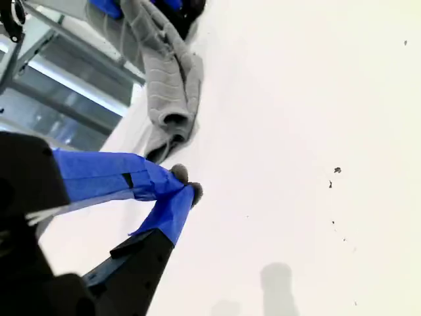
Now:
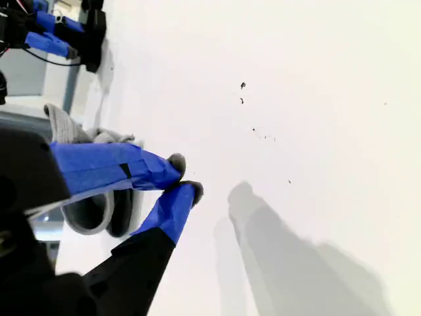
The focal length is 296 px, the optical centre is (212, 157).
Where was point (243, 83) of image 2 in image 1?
[338, 169]
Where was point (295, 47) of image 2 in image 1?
[413, 173]
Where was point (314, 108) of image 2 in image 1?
[410, 248]
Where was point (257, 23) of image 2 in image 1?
[378, 118]
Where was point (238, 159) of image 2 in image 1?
[303, 239]
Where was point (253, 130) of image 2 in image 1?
[332, 222]
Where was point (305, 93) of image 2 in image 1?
[407, 226]
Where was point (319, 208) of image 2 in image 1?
out of view
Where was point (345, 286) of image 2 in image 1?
out of view
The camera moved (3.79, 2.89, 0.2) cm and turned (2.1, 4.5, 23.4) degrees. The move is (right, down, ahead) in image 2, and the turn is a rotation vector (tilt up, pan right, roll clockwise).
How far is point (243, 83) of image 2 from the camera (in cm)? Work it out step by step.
In image 1: (338, 169)
Lens distortion: small
With the camera's turn undone = (338, 169) rotated by (-2.1, -4.5, -23.4) degrees = (309, 134)
Shift in x = 309 - 243 = 66 px
Pixels from centre = 309 - 212 = 97 px
Depth = (focal length * move right - pixels from centre * move ahead) / shift = (296 * 3.79 - 97 * 0.2) / 66 = (1121.84 - 19.4) / 66 = 1102.44 / 66 = 16.7 cm
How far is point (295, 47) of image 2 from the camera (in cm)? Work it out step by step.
In image 1: (413, 173)
Lens distortion: small
With the camera's turn undone = (413, 173) rotated by (-2.1, -4.5, -23.4) degrees = (373, 110)
Shift in x = 373 - 295 = 78 px
Pixels from centre = 373 - 212 = 161 px
Depth = (focal length * move right - pixels from centre * move ahead) / shift = (296 * 3.79 - 161 * 0.2) / 78 = (1121.84 - 32.2) / 78 = 1089.64 / 78 = 14.0 cm
